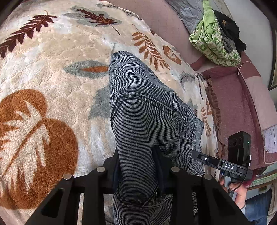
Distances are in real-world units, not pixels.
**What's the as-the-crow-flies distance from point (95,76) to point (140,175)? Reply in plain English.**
Estimated: 5.1 in.

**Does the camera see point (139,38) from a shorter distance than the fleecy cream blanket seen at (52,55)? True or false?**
False.

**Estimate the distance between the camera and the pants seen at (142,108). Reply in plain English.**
It's 4.2 in away.

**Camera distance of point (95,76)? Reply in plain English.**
Estimated at 5.4 in.

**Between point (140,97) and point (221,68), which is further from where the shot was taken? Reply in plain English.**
Point (221,68), by depth.

